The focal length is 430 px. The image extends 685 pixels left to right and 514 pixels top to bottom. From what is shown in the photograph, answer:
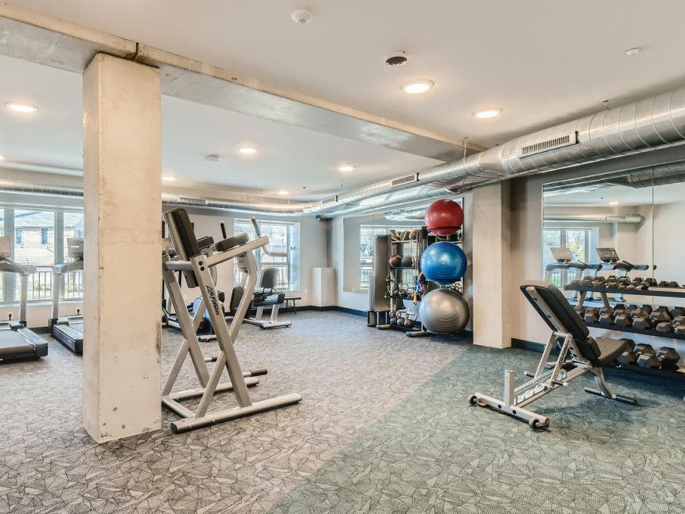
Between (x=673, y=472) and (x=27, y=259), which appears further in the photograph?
(x=27, y=259)

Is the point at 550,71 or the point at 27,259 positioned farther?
the point at 27,259

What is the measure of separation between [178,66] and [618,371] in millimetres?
5159

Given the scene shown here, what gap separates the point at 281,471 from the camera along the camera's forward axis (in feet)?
7.90

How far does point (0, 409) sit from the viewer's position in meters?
3.12

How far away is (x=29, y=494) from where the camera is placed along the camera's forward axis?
201 cm

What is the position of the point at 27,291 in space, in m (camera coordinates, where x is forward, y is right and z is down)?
(6.40, -5.13, 0.57)

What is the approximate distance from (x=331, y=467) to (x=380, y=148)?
13.5 ft

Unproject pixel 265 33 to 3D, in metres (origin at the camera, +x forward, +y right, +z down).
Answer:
(2.65, -0.49, -1.41)

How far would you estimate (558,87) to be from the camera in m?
3.69

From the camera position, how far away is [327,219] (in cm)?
1042

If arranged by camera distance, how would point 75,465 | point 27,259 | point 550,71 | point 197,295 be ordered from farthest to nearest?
1. point 197,295
2. point 27,259
3. point 550,71
4. point 75,465

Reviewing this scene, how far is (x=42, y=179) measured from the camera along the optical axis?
6299mm

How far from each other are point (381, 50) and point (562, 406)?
314 centimetres

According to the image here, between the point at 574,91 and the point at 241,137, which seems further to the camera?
the point at 241,137

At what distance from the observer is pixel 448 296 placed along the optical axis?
6398 millimetres

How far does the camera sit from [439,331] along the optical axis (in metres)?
6.33

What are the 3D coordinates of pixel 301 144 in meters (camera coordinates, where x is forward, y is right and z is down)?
(5.25, -0.53, -1.39)

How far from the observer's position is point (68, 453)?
244 centimetres

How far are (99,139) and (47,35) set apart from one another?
636 millimetres

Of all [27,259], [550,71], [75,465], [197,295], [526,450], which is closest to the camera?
[75,465]

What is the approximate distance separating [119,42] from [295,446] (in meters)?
2.81

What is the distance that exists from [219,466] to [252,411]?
795 millimetres
